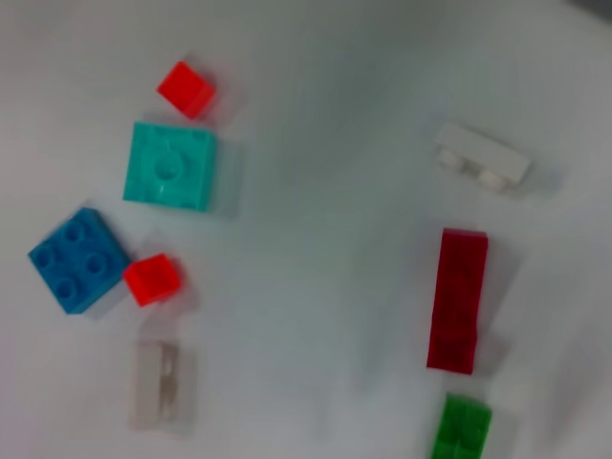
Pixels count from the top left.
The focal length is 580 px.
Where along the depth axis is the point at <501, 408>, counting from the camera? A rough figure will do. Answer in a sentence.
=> In camera coordinates, the point at <501, 408> has a depth of 8 in.
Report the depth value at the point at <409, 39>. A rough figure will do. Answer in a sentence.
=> The photo places the point at <409, 39> at a depth of 9 in.
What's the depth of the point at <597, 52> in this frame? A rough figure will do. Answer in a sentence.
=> In this image, the depth of the point at <597, 52> is roughly 8 in.
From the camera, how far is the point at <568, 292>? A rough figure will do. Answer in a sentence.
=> From the lens, the point at <568, 292> is about 8 in away.
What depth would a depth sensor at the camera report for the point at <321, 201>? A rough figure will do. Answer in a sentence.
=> The estimated depth of the point at <321, 201> from the camera is 9 in.
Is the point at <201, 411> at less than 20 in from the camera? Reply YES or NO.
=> YES.
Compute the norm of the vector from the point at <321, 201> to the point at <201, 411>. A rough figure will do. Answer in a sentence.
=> Taking depth into account, the point at <321, 201> and the point at <201, 411> are 4 in apart.
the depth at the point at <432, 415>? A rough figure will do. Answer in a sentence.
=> As far as I can tell, the point at <432, 415> is 8 in from the camera.
